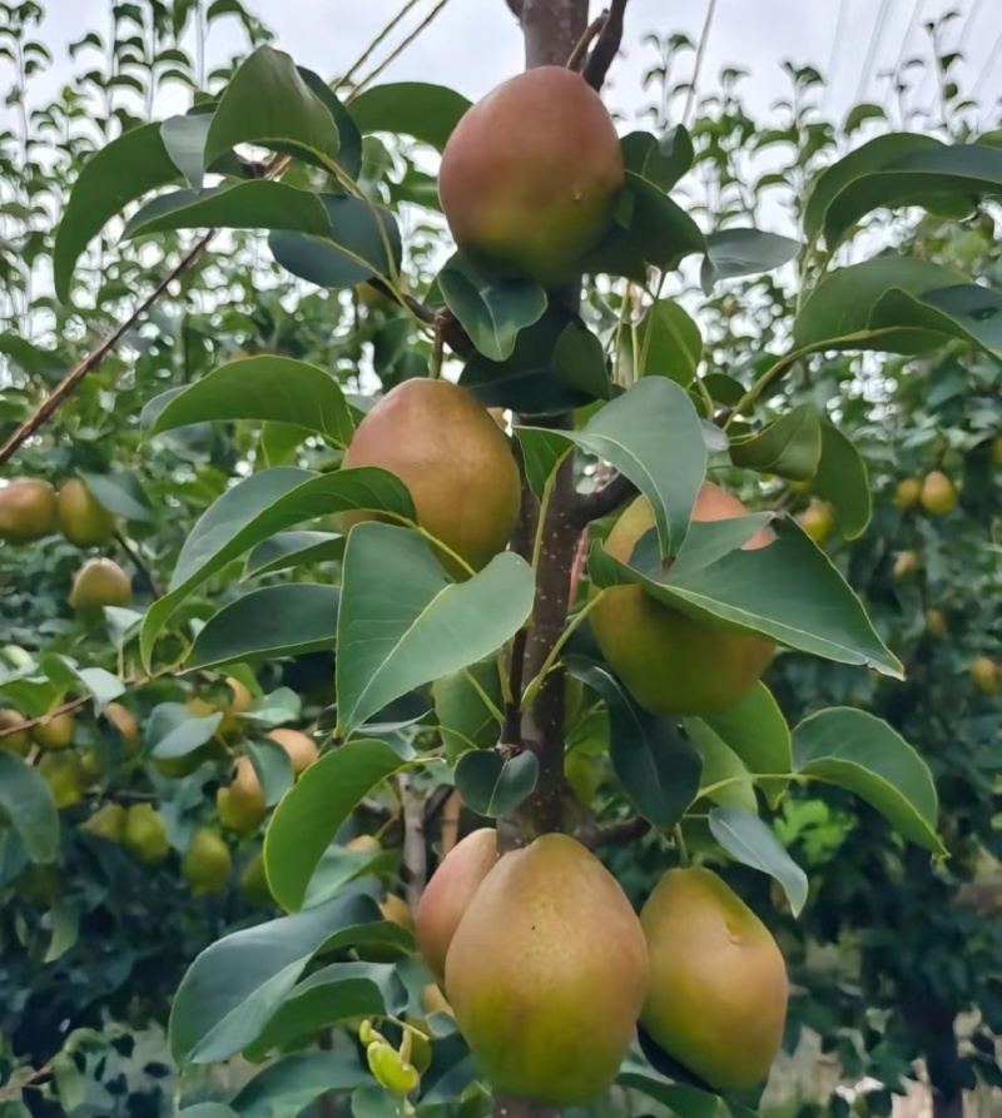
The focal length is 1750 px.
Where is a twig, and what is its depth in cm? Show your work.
Pixel: (611, 833)
Opposite edges: (575, 838), (649, 828)
Size in pixels = sqrt((649 - 575)**2 + (838 - 828)**2) = 75 px
Actual size ~ 3.4 cm
Depth = focal length * actual size / size in pixels = 1750 * 3.4 / 75 = 79.3 cm
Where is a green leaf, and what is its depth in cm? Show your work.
Pixel: (769, 597)
Opposite edges: (591, 552), (897, 660)
Size in pixels = sqrt((897 - 591)**2 + (660 - 552)**2) = 324 px
Actual size ~ 11.9 cm
Depth = focal length * actual size / size in pixels = 1750 * 11.9 / 324 = 64.3 cm
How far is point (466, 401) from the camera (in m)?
0.722
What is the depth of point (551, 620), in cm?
76.6
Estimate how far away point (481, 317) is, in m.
0.707
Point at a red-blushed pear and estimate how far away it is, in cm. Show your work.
Pixel: (549, 973)
Opposite edges: (549, 835), (549, 1103)
Size in pixels = 1103 - 835 = 268 px
Actual size ~ 10.4 cm
Depth = focal length * actual size / size in pixels = 1750 * 10.4 / 268 = 67.9 cm
